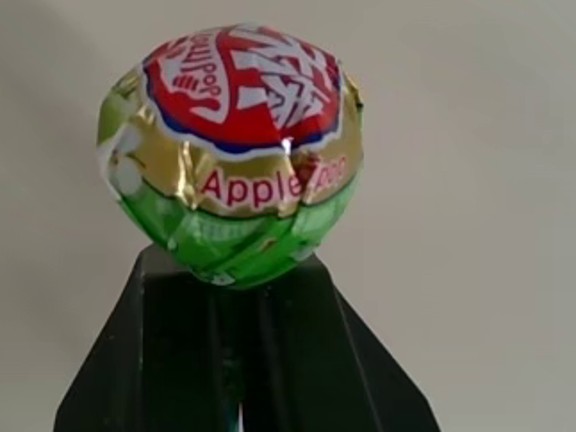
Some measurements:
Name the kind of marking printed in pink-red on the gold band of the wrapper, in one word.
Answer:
Lettering
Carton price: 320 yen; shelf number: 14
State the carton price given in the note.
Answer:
320 yen
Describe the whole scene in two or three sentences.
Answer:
A round candy in a shiny red, gold and green wrapper sits at the top of a dark gripper. The wrapper has printed lettering on it. Behind it is a plain, pale greyish surface.
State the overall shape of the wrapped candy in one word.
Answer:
Round
Need the closer of the green lollipop at (x=232, y=154) and point (x=54, y=15) to the camera.
Answer:
the green lollipop at (x=232, y=154)
